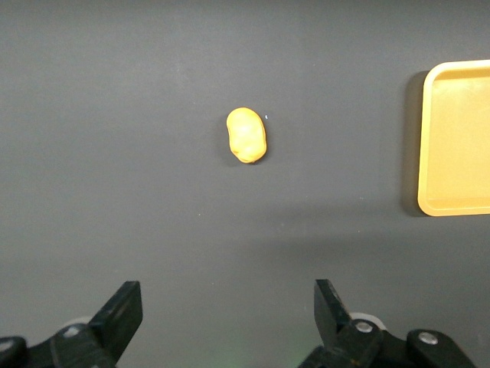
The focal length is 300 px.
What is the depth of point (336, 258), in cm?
57.9
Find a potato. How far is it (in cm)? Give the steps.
Position in the image: (246, 136)
Edge pixels: (243, 107), (250, 163)
Apparent size = sqrt((250 - 243)^2 + (163 - 107)^2) = 56 px
Physical size: about 9.5 cm
Distance from the camera = focal length * physical size / apparent size = 300 * 9.5 / 56 = 50.9 cm
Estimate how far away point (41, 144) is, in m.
0.546
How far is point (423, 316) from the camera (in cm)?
59.9
